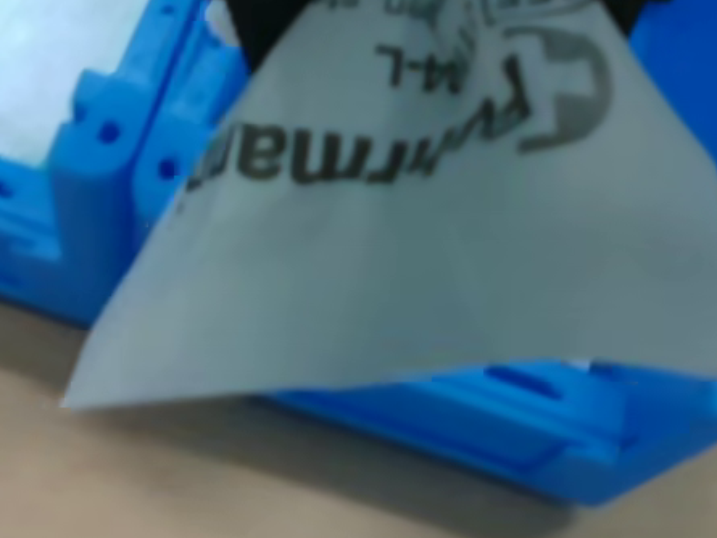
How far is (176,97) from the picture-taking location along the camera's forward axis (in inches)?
8.65

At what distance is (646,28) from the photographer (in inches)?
15.14

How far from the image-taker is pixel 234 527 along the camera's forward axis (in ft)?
0.928

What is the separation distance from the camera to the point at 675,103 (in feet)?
1.034

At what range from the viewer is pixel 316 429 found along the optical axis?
30.5 centimetres

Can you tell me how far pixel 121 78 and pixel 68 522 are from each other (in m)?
0.126

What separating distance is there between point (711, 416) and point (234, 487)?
139 mm

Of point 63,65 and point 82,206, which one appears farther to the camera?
point 63,65

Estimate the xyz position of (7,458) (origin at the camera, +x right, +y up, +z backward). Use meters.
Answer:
(-0.097, -0.052, -0.280)

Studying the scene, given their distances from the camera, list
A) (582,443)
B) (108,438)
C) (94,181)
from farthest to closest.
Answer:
(108,438)
(582,443)
(94,181)

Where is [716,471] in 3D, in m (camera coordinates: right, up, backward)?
(0.118, -0.067, -0.328)

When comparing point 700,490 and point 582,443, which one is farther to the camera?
point 700,490

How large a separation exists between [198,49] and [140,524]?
13.3cm

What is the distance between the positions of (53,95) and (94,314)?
8.2 cm

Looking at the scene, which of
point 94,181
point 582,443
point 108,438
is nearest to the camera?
point 94,181

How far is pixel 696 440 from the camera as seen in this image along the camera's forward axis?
22.5cm

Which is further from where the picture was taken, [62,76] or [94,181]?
[62,76]

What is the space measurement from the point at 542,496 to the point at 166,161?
6.45 inches

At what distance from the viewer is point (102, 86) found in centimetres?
21.7

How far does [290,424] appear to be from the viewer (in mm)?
304

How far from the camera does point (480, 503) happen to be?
303 mm

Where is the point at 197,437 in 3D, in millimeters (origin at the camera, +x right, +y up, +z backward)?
(-47, -50, -295)
